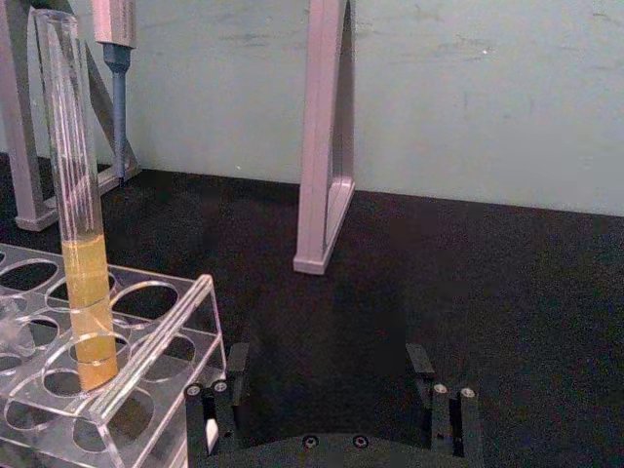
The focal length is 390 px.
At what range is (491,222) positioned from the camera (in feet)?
1.27

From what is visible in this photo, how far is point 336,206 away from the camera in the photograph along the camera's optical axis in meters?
0.38

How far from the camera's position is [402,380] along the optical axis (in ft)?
0.73

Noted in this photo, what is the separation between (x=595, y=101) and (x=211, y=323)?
40.0 cm

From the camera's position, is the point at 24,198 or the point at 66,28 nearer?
the point at 66,28

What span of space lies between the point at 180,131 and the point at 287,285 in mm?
285

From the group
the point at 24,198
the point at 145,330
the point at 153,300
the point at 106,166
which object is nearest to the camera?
the point at 145,330

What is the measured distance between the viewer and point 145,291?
290 millimetres

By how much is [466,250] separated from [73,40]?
31.6cm

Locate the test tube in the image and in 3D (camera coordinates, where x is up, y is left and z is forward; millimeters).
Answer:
(75, 194), at (18, 106, 172)

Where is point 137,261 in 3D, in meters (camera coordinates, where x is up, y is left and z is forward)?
(-0.023, 0.145, 0.324)

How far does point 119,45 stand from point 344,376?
0.28 metres

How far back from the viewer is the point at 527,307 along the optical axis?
0.28 meters

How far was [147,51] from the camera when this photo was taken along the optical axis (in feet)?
1.44

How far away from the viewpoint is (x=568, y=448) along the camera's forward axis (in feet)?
0.62

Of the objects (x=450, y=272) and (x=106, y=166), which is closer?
(x=450, y=272)

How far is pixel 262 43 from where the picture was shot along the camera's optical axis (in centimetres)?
40.5

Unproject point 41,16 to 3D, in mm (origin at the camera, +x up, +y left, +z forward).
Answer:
(88, 108, 154)
